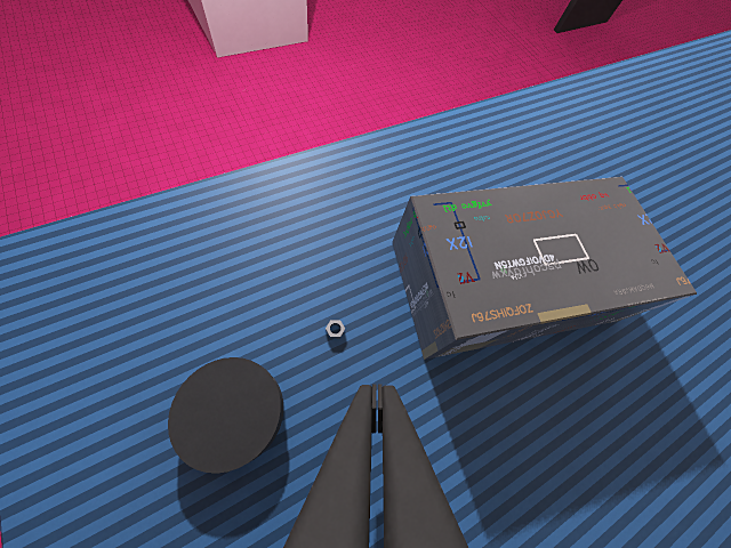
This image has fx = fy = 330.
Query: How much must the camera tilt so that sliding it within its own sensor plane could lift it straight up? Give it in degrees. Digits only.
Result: 65
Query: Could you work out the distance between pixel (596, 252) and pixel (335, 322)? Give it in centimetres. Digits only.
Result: 14.5
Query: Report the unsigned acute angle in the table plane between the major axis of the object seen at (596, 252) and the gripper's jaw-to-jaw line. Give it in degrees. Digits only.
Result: 13
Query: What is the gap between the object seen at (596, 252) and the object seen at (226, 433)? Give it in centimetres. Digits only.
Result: 8.0
